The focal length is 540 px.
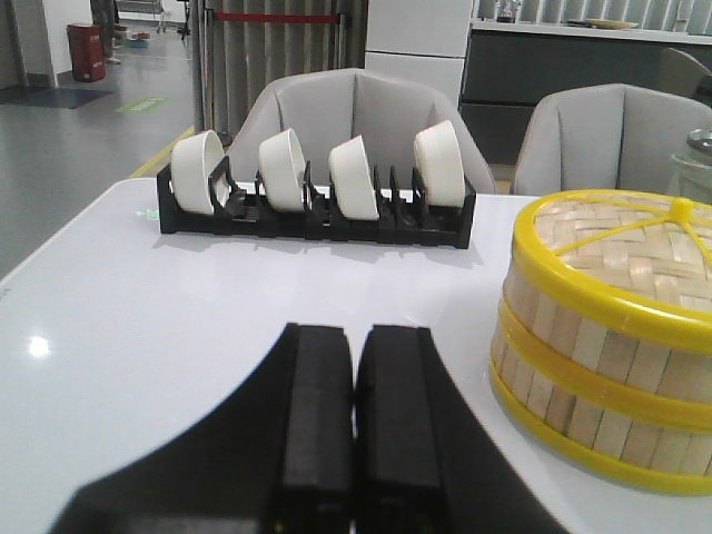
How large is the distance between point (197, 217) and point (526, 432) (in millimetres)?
474

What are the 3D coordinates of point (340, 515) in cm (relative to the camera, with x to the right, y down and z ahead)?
(-0.2, 3.7, 7.4)

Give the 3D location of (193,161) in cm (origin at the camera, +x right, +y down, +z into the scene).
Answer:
(-20.3, -10.0, 67.8)

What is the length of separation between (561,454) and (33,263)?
56.6cm

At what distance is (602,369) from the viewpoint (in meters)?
0.359

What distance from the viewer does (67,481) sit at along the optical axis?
1.161 feet

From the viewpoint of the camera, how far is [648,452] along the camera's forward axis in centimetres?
36.3

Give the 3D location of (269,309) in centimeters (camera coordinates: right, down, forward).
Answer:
(-8.9, 6.9, 55.7)

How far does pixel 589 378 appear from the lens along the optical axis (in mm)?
366

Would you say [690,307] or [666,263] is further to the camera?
[666,263]

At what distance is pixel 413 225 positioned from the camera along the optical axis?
72.4cm

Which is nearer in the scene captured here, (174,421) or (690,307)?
(690,307)

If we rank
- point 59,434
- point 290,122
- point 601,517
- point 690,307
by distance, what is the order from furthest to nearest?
point 290,122 → point 59,434 → point 601,517 → point 690,307

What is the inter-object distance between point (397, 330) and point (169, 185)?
63.7 cm

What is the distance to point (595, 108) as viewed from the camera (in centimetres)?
108.2

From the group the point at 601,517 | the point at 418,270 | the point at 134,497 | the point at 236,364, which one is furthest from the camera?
the point at 418,270

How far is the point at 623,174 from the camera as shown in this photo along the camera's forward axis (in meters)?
1.096

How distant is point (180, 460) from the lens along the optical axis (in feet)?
0.231

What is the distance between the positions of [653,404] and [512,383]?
0.107 metres

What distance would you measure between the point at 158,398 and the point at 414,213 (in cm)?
45.2

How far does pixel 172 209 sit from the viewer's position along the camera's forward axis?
697 millimetres

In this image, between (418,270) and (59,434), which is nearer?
(59,434)

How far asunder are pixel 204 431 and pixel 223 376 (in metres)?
0.399
